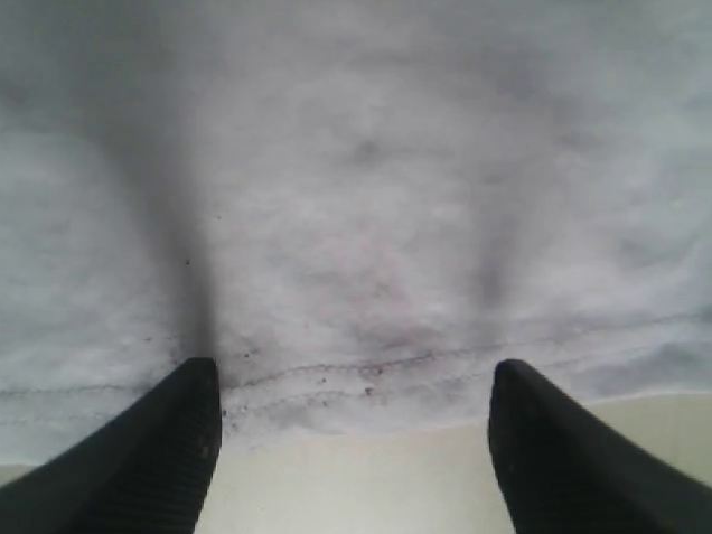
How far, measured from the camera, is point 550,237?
0.443 feet

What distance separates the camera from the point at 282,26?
11.0cm

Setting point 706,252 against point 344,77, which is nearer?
point 344,77

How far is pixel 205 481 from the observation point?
110 millimetres

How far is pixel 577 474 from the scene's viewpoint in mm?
81

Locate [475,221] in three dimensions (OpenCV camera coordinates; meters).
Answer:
(0.028, -0.011, 0.132)

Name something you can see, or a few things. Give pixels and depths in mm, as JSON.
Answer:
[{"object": "stitched hem", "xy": [367, 368], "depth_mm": 143}]

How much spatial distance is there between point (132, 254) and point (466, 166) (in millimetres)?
78

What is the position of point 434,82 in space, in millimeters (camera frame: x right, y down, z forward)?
(17, -40, 118)

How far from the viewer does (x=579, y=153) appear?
128 mm

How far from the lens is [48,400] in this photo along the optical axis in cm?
13.4

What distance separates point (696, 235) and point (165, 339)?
13.2 cm

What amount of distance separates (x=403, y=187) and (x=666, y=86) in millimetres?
63

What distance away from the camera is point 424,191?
0.127 metres

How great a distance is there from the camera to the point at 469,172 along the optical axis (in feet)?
0.416

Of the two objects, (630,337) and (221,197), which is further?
(630,337)

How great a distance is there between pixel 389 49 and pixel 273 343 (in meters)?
0.073
